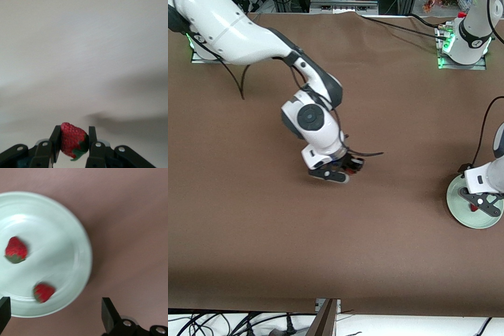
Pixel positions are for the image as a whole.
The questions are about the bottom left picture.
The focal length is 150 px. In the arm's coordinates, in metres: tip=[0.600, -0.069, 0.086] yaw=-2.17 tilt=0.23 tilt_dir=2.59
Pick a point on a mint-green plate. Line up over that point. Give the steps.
Mint-green plate: at (69, 228)
Going straight down, the gripper lands at: (59, 264)
Error right in the picture ≈ 0.018 m
Error up in the picture ≈ 0.059 m
Picture right, in the arm's axes = (cos(yaw), sin(yaw)) = (cos(-2.17), sin(-2.17)) = (-0.564, -0.826)
Picture up, in the arm's axes = (-sin(yaw), cos(yaw)) = (0.826, -0.564)
Move = error right * picture right + error up * picture up = 0.018 * (-0.564, -0.826) + 0.059 * (0.826, -0.564) = (0.039, -0.048) m
New position = tip + move = (0.600, -0.069) + (0.039, -0.048) = (0.639, -0.117) m
Distance to move = sqrt(0.039^2 + (-0.048)^2) = 0.062 m
Lined up before the move (within 0.02 m)? 0.062 >= 0.02, so no
